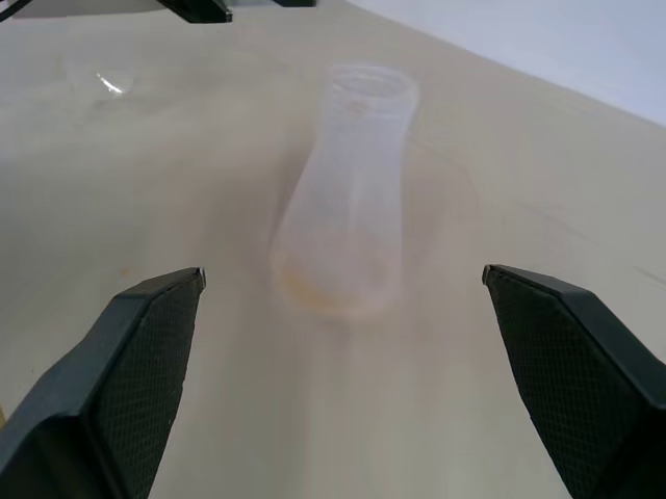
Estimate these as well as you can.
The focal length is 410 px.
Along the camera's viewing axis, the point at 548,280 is 3 inches out.
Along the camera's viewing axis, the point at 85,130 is 15 inches out.
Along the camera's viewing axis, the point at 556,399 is 3 inches out.
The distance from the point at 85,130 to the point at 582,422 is 17 inches.
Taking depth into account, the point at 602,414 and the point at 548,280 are 1 inch apart.
